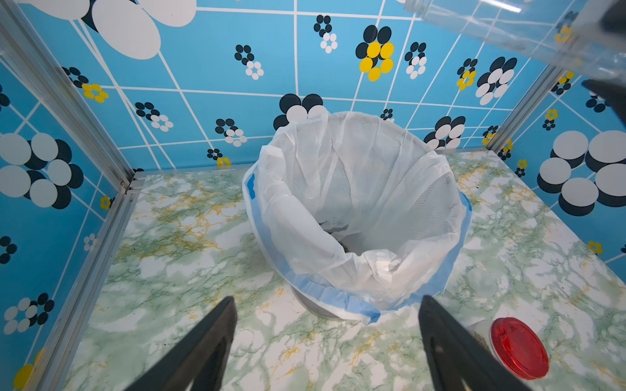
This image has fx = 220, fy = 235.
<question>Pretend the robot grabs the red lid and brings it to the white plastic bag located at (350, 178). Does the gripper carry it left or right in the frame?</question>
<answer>left</answer>
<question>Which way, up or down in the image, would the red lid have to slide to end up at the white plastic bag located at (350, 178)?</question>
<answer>up</answer>
